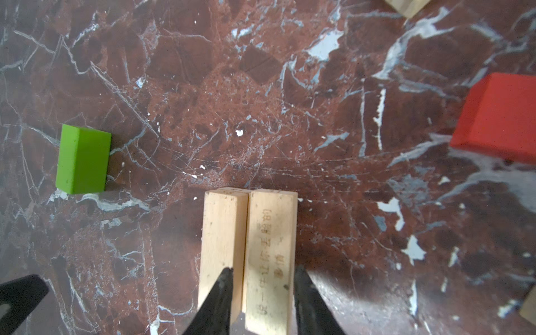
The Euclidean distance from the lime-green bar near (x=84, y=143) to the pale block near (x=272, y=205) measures 7.8 inches.
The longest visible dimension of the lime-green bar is 2.4 inches.
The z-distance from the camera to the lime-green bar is 7.2 inches.
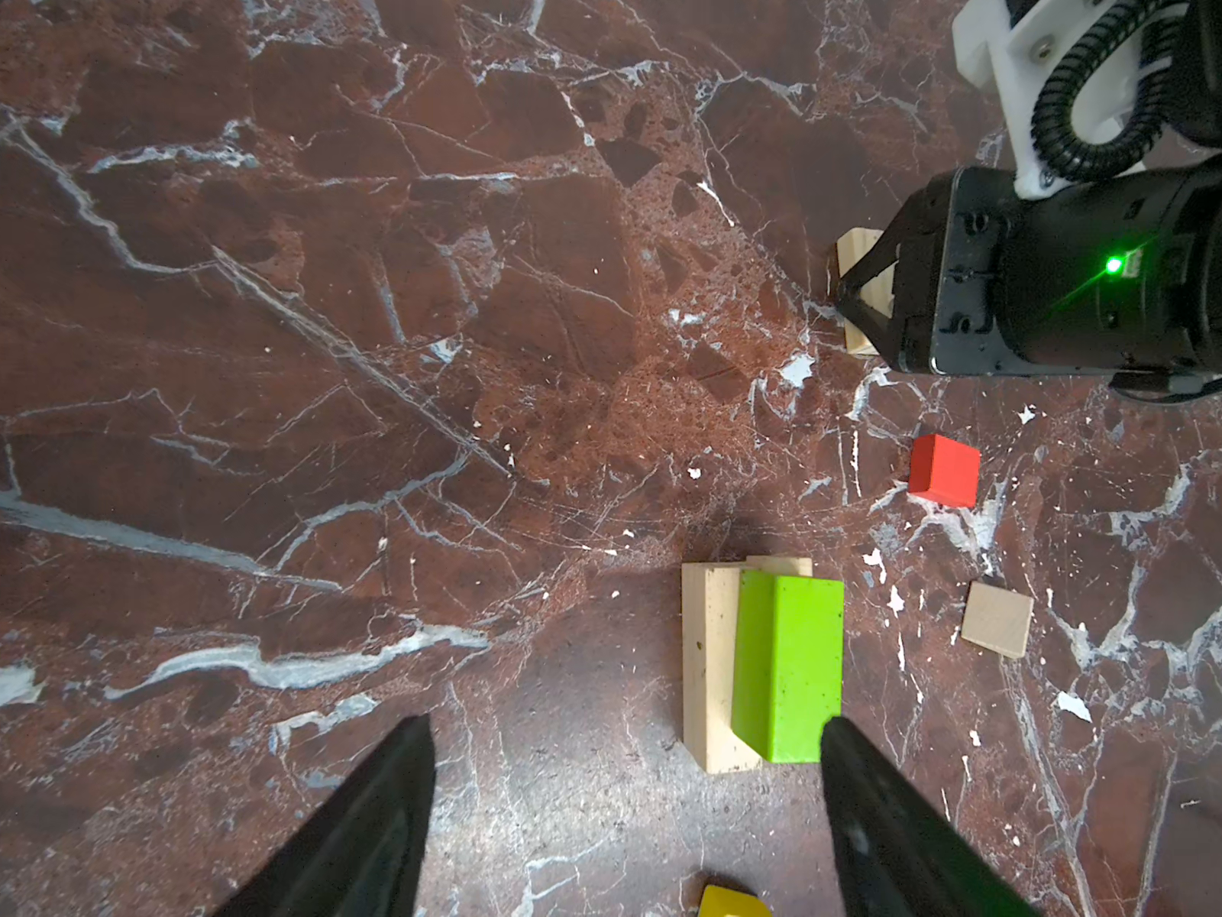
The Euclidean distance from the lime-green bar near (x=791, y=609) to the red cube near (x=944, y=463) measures 5.6 inches.
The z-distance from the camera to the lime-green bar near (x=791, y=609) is 7.3 inches.
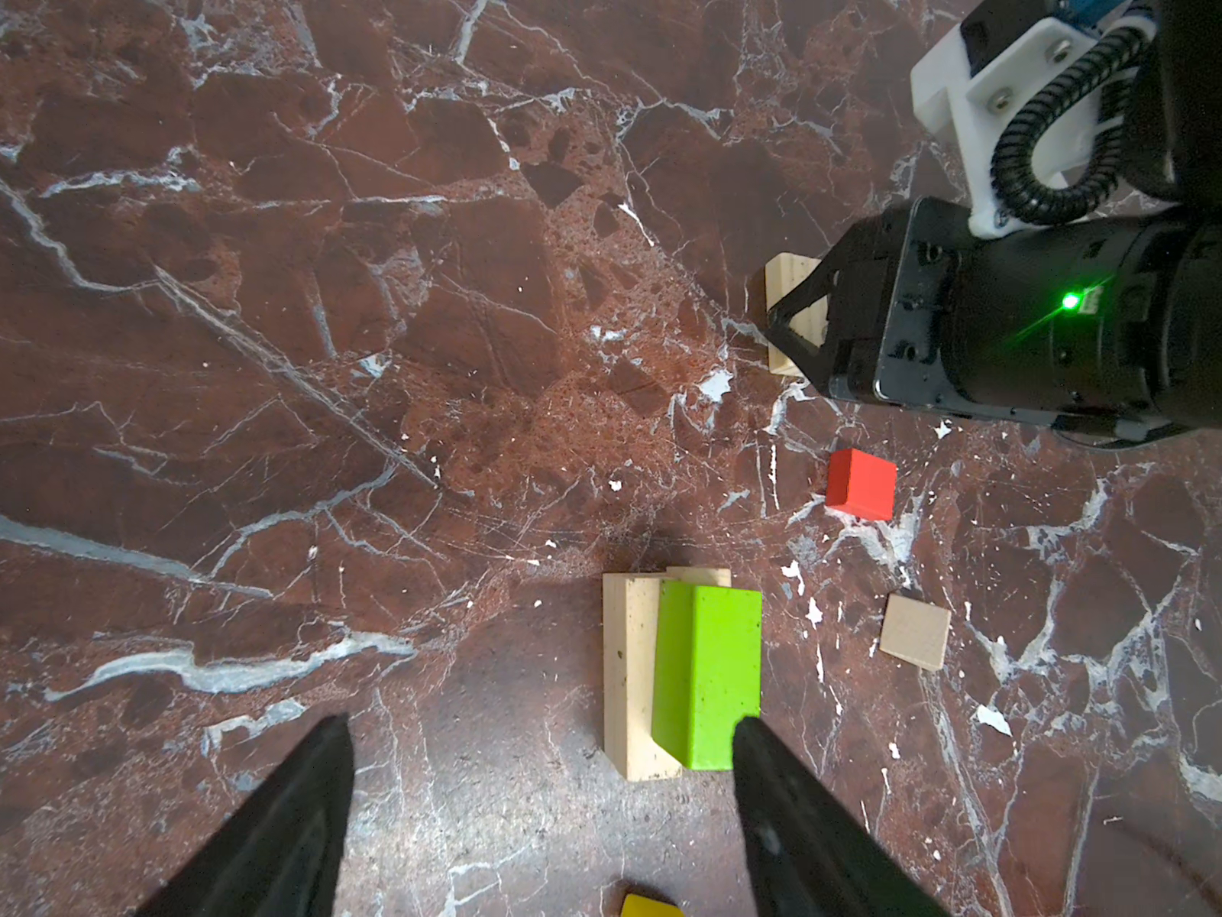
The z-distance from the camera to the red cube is 10.8 inches.
